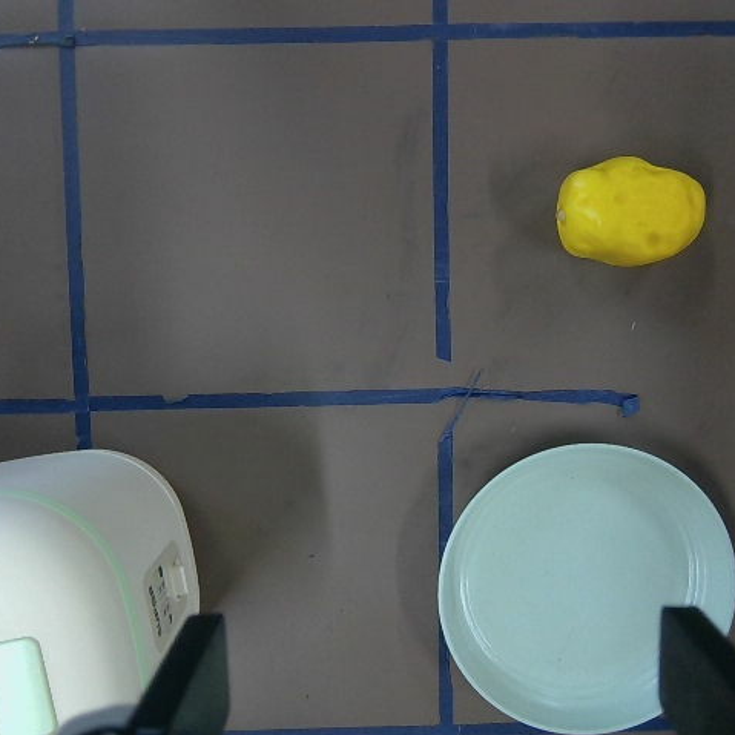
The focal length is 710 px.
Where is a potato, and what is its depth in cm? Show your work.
Position in the image: (631, 212)
Opposite edges: (556, 211), (706, 211)
Size in the image = 706 - 556 = 150 px
Actual size ≈ 9.2 cm
Depth = focal length · actual size / size in the image = 710 · 9.2 / 150 = 43.5 cm
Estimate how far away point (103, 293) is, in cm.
47.2
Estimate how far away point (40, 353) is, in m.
0.475
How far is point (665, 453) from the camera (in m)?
0.487
